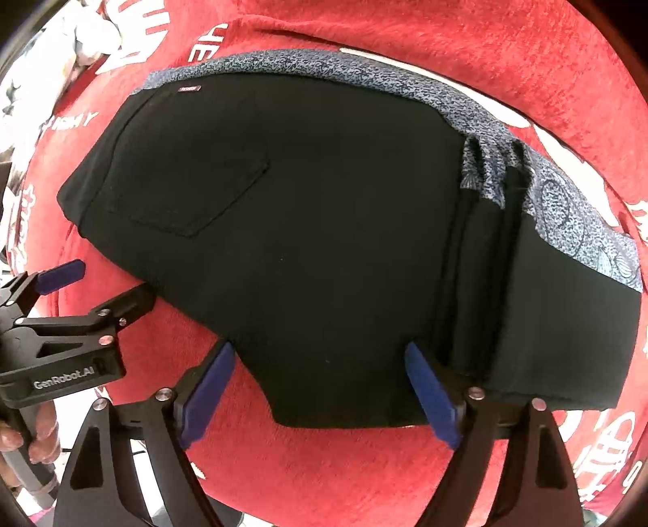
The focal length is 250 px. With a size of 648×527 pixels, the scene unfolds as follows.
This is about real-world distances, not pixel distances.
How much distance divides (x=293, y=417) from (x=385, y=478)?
91mm

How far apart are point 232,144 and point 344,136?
7.5cm

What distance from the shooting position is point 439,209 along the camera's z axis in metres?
0.127

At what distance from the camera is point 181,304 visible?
5.62 inches

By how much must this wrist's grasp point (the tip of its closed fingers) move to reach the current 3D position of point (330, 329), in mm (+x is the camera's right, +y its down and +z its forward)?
(5, -8, 1)

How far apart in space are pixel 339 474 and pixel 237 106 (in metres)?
0.277

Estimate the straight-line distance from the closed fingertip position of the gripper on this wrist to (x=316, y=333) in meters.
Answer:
0.006

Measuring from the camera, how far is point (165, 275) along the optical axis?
0.145m

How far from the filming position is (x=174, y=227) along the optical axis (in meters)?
0.145

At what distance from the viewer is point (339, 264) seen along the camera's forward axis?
0.432 ft

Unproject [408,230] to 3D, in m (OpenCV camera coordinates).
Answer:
(0.049, -0.025, 0.129)

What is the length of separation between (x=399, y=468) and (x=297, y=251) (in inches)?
6.60

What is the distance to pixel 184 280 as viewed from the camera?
0.468 ft

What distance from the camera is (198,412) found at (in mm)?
71

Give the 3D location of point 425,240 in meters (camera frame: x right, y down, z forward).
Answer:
(0.059, -0.020, 0.128)

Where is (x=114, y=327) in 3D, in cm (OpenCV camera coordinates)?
(-11.2, 2.8, 10.1)

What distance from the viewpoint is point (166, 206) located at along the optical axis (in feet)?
0.484

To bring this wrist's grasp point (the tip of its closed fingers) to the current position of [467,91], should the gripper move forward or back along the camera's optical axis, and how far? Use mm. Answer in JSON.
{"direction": "forward", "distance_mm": 30}

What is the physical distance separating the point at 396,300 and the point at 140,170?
21.5cm

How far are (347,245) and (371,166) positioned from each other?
4.9 cm

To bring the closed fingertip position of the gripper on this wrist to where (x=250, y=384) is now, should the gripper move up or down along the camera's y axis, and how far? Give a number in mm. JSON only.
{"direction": "down", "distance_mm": 30}

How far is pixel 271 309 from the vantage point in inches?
5.28
